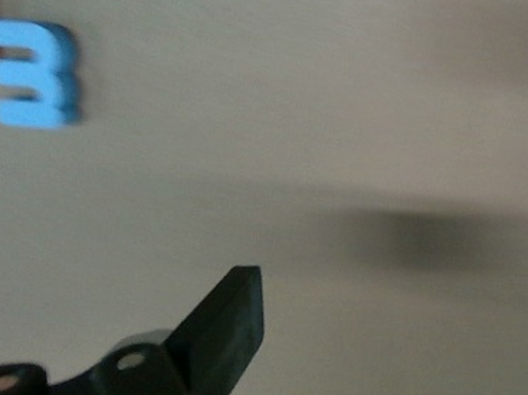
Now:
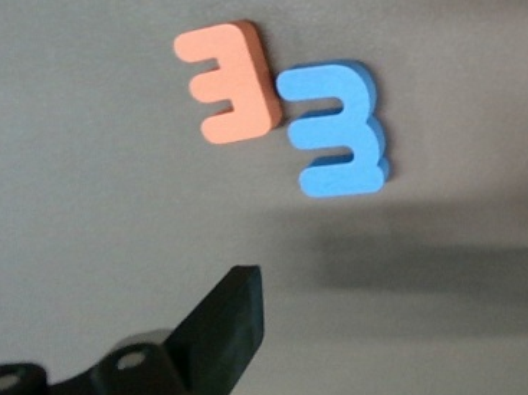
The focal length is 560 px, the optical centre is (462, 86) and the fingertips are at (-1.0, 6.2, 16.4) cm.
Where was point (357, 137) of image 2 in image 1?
[43, 83]
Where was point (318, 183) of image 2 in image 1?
[9, 113]
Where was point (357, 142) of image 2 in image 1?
[43, 87]
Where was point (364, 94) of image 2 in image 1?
[57, 52]
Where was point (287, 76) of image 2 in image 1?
out of view
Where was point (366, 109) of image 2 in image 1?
[57, 64]
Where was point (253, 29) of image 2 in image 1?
out of view
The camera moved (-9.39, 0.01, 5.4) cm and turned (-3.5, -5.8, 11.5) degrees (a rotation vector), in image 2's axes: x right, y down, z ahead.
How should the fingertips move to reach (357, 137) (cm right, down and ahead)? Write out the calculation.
Match in image 1: (43, 83)
Lens distortion: small
Corrected for the turn = (43, 83) rotated by (3.5, 5.8, -11.5) degrees = (130, 123)
Shift in x = 130 − 357 = -227 px
Pixels from centre = 130 − 462 = -332 px
Depth = (focal length × move right − pixels from centre × move ahead) / shift = (560 × (-9.39) − (-332) × 5.4) / (-227) = (-5258.4 − (-1792.8)) / (-227) = -3465.6 / (-227) = 15.3 cm
Right of the camera = (x − centre x) × depth / focal length = (357 − 462) × 15.3 / 560 = -2.9 cm
Down from the camera = (y − centre y) × depth / focal length = (137 − 86) × 15.3 / 560 = 1.4 cm
Offset = (right, down, depth) − fingertips = (-2.9, 1.4, 15.3) − (-1.0, 6.2, 16.4) = (-1.9, -4.8, -1.1) cm
Would closing now pinch that exact spot? no
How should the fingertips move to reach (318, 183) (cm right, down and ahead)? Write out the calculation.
Match in image 1: (9, 113)
Lens distortion: small
Corrected for the turn = (9, 113) rotated by (3.5, 5.8, -11.5) degrees = (108, 156)
Shift in x = 108 − 318 = -210 px
Pixels from centre = 108 − 462 = -354 px
Depth = (focal length × move right − pixels from centre × move ahead) / shift = (560 × (-9.39) − (-354) × 5.4) / (-210) = (-5258.4 − (-1911.6)) / (-210) = -3346.8 / (-210) = 15.9 cm
Right of the camera = (x − centre x) × depth / focal length = (318 − 462) × 15.9 / 560 = -4.1 cm
Down from the camera = (y − centre y) × depth / focal length = (183 − 86) × 15.9 / 560 = 2.8 cm
Offset = (right, down, depth) − fingertips = (-4.1, 2.8, 15.9) − (-1.0, 6.2, 16.4) = (-3.1, -3.4, -0.5) cm
Would closing now pinch that exact spot? no
